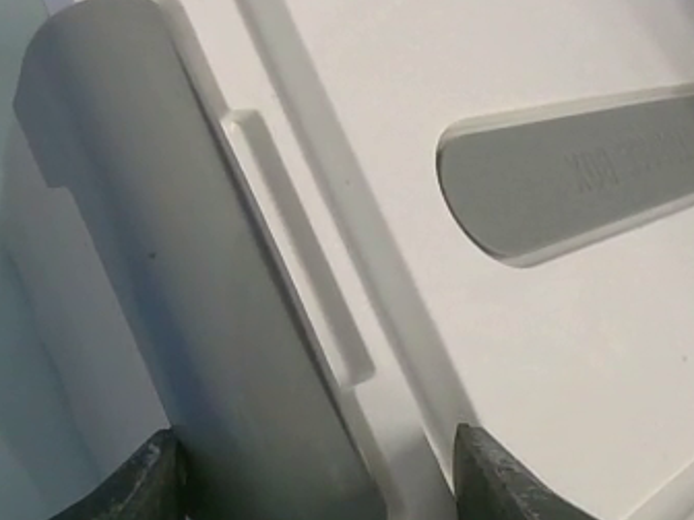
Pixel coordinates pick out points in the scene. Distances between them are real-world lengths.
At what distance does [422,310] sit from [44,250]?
5.03 inches

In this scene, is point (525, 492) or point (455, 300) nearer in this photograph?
point (525, 492)

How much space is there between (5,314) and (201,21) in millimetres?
147

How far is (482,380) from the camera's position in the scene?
0.153m

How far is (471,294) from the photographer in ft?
0.527

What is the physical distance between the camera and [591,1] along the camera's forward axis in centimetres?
24.6

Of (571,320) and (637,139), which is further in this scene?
(637,139)

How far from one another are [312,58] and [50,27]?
0.164 ft

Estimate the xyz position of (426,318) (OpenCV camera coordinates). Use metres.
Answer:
(0.015, 0.011, 0.151)

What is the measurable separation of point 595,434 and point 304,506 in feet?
0.244

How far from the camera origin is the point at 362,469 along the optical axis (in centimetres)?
12.8

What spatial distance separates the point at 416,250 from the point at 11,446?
156mm

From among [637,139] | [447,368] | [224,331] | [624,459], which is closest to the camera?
[224,331]

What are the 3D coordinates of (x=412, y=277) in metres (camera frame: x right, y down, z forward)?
(0.012, 0.003, 0.152)

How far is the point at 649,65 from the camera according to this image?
0.251 m

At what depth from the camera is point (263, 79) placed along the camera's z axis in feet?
0.509

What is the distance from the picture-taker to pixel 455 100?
18.4 centimetres

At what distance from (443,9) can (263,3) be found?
0.176 feet

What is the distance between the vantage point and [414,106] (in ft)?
0.572

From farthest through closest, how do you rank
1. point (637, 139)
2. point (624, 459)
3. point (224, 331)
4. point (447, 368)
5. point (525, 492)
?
point (637, 139) → point (624, 459) → point (447, 368) → point (224, 331) → point (525, 492)

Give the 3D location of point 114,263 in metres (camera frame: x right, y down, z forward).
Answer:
(-0.039, 0.001, 0.136)

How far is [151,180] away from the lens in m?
0.132
